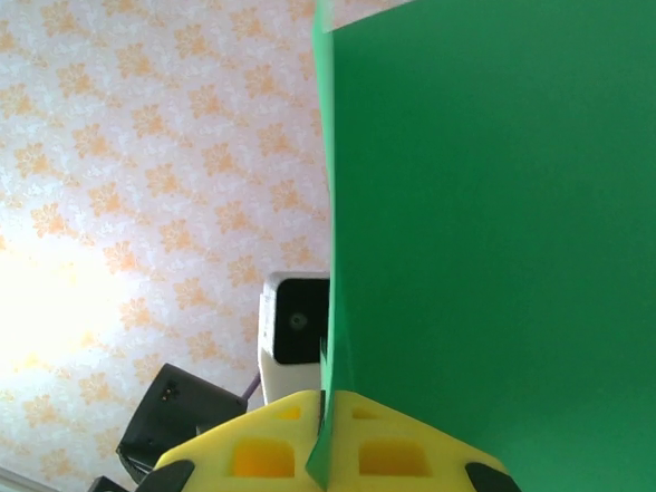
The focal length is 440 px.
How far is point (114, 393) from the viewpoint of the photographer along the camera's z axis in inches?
27.91

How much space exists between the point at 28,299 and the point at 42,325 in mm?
46

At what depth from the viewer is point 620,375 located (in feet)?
0.418

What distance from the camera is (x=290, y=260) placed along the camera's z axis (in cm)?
73.4

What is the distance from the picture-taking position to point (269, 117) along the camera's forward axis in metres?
0.717

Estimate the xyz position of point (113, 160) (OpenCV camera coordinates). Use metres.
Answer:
(-0.339, -0.135, 0.687)

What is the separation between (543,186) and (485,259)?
2.9 centimetres

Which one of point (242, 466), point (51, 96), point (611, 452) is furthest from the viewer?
point (51, 96)

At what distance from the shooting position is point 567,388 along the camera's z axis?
0.128 m

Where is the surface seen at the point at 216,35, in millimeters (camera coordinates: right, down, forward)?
(-177, -337, 697)

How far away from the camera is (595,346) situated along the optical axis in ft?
0.421

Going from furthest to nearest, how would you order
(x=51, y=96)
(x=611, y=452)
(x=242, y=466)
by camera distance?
(x=51, y=96), (x=611, y=452), (x=242, y=466)

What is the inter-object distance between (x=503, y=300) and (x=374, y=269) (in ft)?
0.131

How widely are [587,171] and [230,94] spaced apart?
25.97 inches

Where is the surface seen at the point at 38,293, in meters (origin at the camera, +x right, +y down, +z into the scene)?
(-0.456, 0.076, 0.684)

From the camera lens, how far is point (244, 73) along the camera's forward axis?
0.707 m

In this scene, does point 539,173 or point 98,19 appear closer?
point 539,173

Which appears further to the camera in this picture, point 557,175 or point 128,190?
point 128,190

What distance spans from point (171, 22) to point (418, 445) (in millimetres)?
772

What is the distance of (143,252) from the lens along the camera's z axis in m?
0.702

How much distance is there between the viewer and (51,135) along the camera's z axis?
2.207 feet

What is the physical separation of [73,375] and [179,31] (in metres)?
0.575
